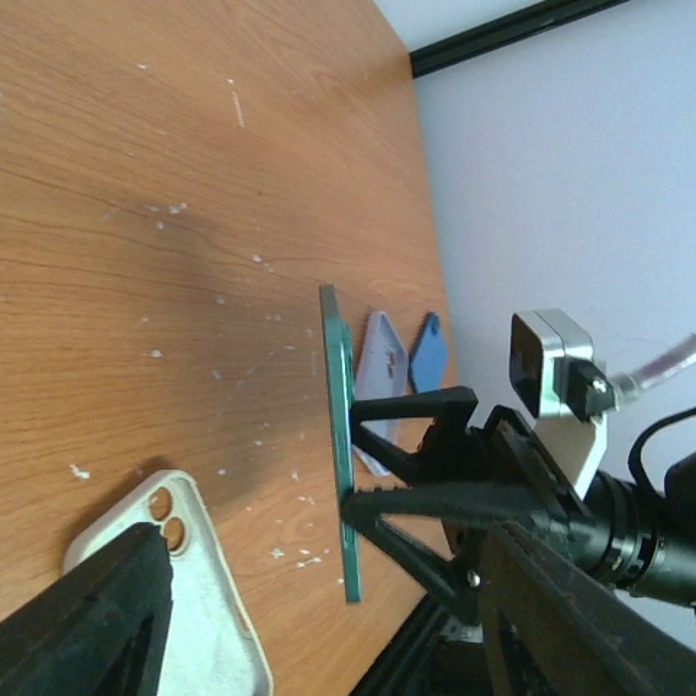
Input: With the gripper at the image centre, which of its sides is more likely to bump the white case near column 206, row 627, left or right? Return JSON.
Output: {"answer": "left"}
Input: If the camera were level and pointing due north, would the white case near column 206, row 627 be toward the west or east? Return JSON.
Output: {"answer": "west"}
